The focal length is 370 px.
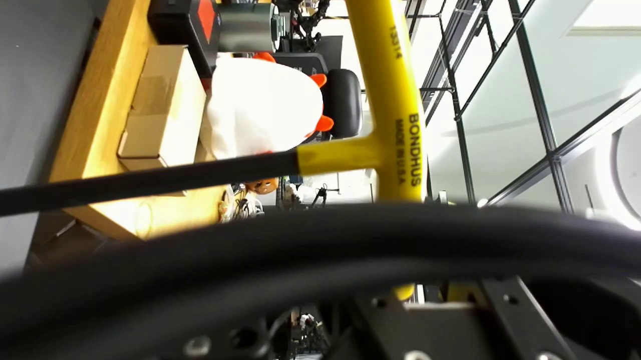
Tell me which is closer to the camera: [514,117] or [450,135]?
[514,117]

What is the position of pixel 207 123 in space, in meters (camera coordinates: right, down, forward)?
(-0.179, -0.088, 0.569)

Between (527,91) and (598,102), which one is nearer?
(598,102)

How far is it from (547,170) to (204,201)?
415.8 centimetres

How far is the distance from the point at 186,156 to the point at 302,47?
2747 millimetres

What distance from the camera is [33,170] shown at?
292 millimetres

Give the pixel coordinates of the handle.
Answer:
(390, 100)

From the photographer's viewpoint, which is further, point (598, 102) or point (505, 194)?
point (505, 194)

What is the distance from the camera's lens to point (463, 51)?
14.405ft

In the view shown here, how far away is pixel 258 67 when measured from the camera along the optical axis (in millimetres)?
599

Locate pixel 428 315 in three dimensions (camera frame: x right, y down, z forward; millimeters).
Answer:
(25, 32, 88)

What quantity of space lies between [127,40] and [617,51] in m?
4.264

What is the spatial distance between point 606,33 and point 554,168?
1.363 meters

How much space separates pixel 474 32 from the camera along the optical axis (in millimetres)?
4104

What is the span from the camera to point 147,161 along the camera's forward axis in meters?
0.377

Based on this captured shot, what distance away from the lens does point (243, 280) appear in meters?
0.065

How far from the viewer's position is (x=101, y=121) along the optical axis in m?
0.350

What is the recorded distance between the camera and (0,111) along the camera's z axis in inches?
9.98
